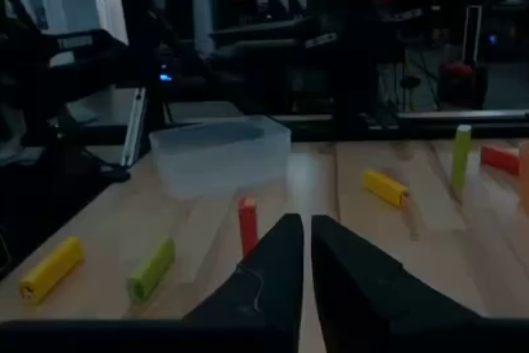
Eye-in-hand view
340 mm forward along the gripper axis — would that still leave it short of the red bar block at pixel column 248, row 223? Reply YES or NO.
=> NO
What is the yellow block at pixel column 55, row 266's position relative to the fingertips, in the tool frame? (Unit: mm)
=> That's 215 mm to the left, 180 mm down and 242 mm forward.
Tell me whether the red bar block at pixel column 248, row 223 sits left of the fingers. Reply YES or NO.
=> YES
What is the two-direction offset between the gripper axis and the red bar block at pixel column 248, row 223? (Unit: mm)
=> In the gripper frame, pointing the fingers straight at the red bar block at pixel column 248, row 223 calls for a shift of 28 mm to the left and 125 mm down.
